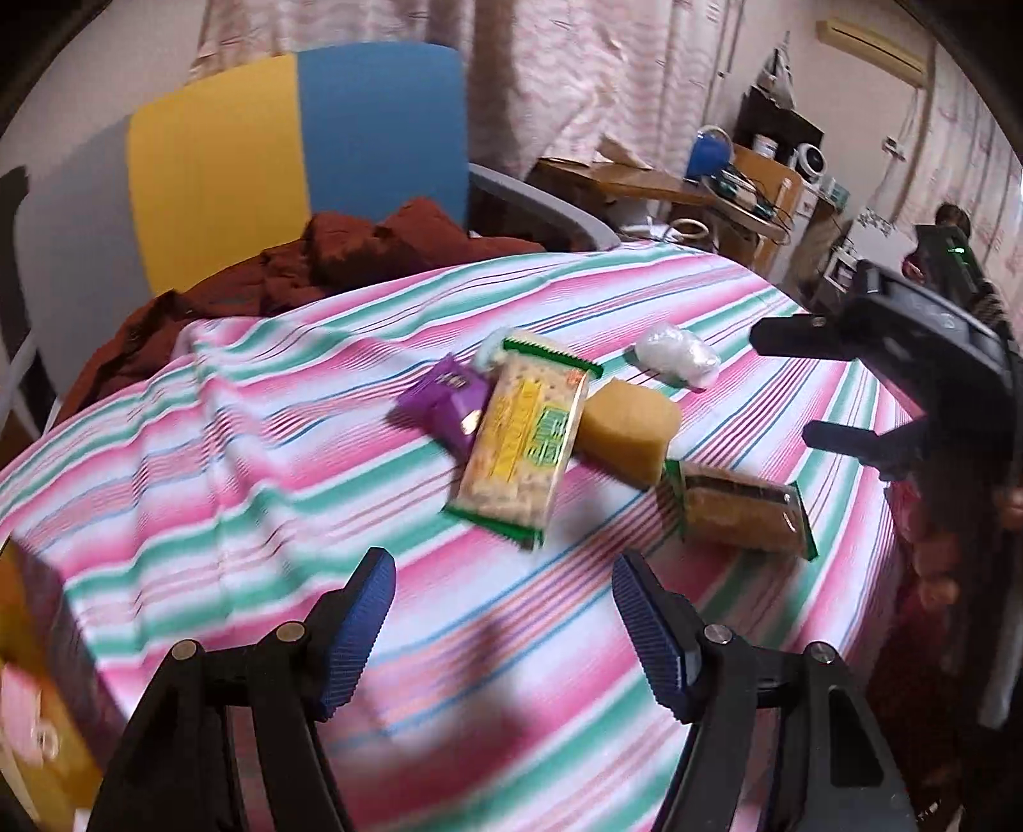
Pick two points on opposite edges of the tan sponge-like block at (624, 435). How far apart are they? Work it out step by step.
Physical size ≈ 5.9 cm
Edges: (610, 475), (643, 386)
Size in the image = √((643 − 610)² + (475 − 386)²) = 95 px
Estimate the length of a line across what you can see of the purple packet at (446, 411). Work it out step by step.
Physical size ≈ 4.5 cm
Edges: (429, 432), (477, 373)
Size in the image = √((477 − 429)² + (432 − 373)²) = 76 px
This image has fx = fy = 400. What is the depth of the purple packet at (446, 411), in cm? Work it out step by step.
Depth = focal length × physical size / size in the image = 400 × 4.5 / 76 = 23.7 cm
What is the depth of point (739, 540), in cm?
19.5
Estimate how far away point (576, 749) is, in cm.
13.0
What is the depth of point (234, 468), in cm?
19.1
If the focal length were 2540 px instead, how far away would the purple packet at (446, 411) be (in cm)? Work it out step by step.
Depth = focal length × physical size / size in the image = 2540 × 4.5 / 76 = 150.4 cm
